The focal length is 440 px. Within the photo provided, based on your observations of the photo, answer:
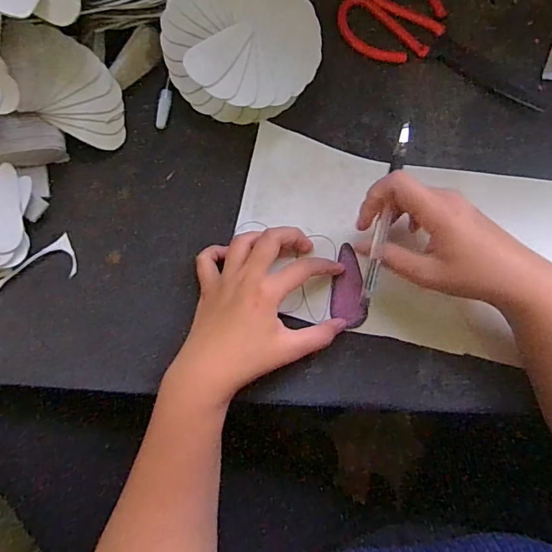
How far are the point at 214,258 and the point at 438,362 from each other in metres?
0.199

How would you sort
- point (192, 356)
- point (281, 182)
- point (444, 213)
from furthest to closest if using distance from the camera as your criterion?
point (281, 182), point (192, 356), point (444, 213)

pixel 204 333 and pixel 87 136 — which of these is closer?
pixel 204 333

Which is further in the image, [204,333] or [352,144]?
[352,144]

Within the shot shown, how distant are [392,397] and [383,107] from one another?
256 millimetres

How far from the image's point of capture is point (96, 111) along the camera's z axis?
1.265ft

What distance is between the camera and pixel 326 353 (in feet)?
1.205

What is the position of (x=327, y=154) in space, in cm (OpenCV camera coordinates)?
(4.6, -10.8, 38.5)

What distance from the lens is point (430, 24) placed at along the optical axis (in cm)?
39.7

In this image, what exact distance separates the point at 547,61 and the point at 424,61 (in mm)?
119

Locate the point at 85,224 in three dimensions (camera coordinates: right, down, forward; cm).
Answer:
(-16.4, -4.6, 38.7)

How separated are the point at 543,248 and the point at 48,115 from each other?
435 millimetres

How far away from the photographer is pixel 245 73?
13.89 inches

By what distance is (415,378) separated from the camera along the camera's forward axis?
0.361 m

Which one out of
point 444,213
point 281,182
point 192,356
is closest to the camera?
point 444,213

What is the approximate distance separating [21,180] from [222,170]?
0.162m

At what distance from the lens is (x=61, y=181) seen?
15.47 inches

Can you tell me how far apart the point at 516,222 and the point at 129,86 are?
0.363m

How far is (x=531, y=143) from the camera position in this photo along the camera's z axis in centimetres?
39.0

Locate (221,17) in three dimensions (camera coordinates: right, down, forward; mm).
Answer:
(-47, -221, 362)

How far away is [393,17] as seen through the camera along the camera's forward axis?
15.81 inches

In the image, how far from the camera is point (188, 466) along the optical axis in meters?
0.328

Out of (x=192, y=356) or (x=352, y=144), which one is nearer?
(x=192, y=356)
